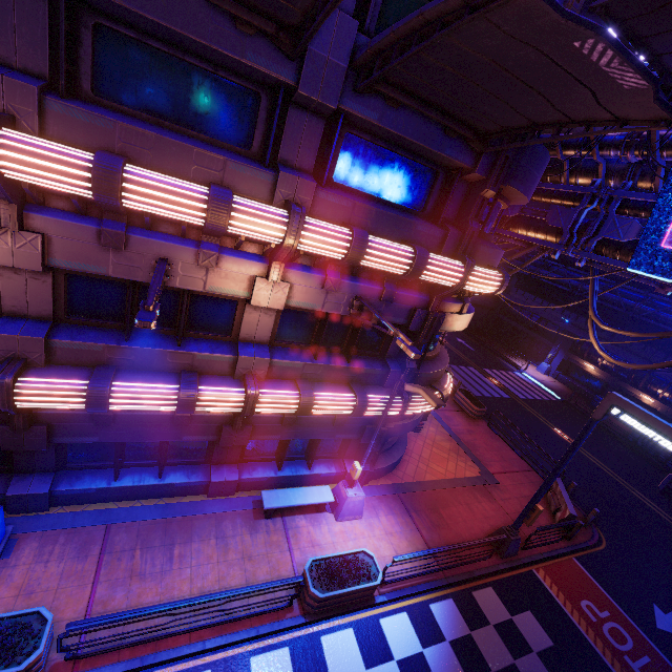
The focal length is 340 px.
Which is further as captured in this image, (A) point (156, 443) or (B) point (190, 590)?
(A) point (156, 443)

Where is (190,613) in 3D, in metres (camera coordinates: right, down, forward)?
(-3.55, 6.78, 8.20)

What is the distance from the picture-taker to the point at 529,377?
3294 centimetres

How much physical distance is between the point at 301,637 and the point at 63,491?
752cm

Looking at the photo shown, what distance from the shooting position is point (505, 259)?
16.1 m

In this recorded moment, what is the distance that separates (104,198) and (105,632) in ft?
30.1

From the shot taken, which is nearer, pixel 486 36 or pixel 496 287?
pixel 486 36

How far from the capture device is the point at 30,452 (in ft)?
29.2

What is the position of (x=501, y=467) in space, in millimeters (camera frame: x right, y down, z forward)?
(8698, 6931, 17672)

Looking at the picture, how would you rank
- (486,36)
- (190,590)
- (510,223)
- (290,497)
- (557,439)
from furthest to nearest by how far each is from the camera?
(557,439)
(510,223)
(290,497)
(190,590)
(486,36)

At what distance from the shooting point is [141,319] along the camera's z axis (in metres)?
4.79

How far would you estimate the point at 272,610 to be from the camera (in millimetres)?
8734

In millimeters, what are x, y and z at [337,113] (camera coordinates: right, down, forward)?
(36, -5006, 7574)

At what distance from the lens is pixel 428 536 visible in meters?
12.4

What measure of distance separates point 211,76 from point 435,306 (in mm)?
8037

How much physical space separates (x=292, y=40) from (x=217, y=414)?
9002 mm

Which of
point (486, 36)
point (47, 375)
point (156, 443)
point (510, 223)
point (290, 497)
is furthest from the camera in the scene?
point (510, 223)

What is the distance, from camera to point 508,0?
3.68 m

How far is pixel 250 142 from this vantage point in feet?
25.0

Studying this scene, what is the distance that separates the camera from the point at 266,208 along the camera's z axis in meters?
6.97

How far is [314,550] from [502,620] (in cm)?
633

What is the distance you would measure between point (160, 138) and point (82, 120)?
123cm

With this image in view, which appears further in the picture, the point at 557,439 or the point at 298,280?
the point at 557,439
